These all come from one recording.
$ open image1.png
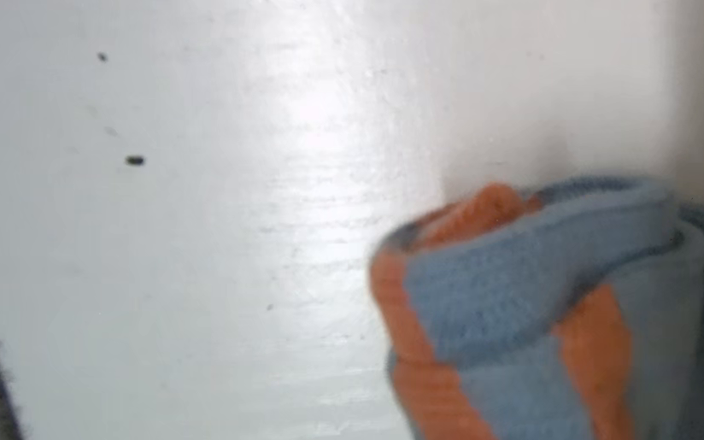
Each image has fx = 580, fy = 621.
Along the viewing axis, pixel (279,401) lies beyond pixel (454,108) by 2.5 cm.
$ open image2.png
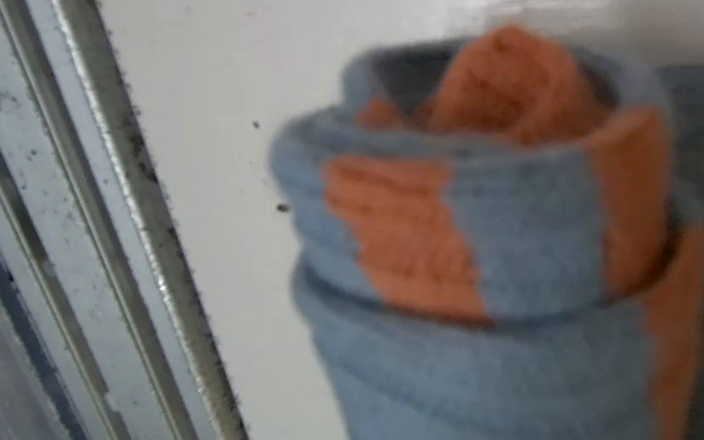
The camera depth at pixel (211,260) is 13.7 cm.
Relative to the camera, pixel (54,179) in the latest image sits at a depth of 15.3 cm.
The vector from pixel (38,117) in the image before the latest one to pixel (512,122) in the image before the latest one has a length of 7.4 cm.
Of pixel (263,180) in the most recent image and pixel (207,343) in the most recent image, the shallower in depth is pixel (263,180) in the most recent image.
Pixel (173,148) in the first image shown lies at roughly 10.3 cm from the camera.
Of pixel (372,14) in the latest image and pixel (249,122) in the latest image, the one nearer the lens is pixel (372,14) in the latest image.
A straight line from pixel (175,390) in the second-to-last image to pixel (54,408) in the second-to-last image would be 2.2 cm long.
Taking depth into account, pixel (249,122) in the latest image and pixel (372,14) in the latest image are 3.4 cm apart.
